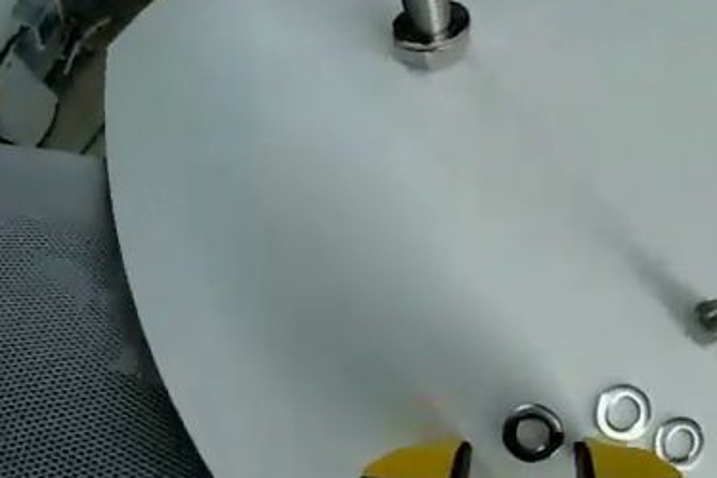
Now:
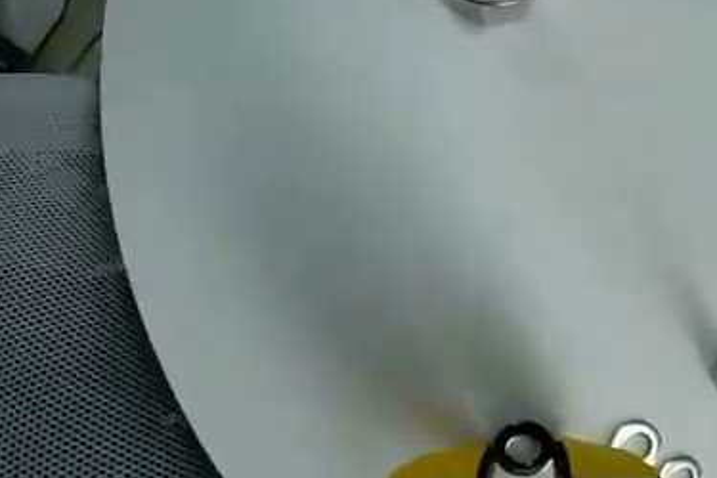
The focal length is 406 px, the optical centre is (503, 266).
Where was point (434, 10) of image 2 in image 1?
[385, 64]
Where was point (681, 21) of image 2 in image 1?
[598, 36]
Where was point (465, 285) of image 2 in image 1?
[435, 281]
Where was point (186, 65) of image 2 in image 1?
[181, 137]
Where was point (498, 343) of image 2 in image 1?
[471, 328]
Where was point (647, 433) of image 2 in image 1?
[632, 396]
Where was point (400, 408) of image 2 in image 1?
[389, 403]
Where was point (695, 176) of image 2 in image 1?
[629, 158]
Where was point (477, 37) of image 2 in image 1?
[423, 81]
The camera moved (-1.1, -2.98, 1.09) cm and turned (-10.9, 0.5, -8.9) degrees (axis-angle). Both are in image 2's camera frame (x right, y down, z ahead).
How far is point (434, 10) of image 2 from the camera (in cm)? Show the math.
Same point in image 1: (385, 64)
Lens distortion: too large to triangulate
Depth: about 13.1 cm
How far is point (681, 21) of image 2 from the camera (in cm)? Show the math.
Same point in image 1: (598, 36)
Lens distortion: too large to triangulate
Depth: about 13.4 cm
